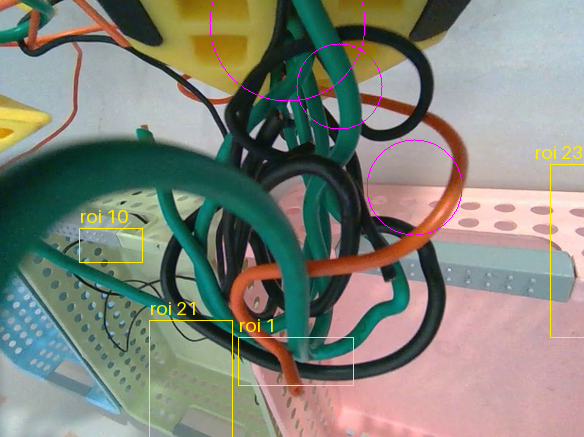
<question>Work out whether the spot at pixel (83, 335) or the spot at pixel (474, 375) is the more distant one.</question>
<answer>spot at pixel (83, 335)</answer>
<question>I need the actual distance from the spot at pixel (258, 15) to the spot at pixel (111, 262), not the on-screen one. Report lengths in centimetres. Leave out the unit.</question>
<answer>36.8</answer>
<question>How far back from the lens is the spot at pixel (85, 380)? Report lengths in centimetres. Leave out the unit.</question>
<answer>47.3</answer>
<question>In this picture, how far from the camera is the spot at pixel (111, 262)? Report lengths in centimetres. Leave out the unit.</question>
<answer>37.1</answer>
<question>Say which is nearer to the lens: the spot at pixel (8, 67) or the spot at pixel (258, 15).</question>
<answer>spot at pixel (258, 15)</answer>
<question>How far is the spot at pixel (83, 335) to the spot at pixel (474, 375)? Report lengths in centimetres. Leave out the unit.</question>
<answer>34.9</answer>
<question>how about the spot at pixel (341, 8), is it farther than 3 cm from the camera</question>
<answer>Yes.</answer>
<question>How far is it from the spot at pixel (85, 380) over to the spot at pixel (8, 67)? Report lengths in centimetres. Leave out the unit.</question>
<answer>37.9</answer>
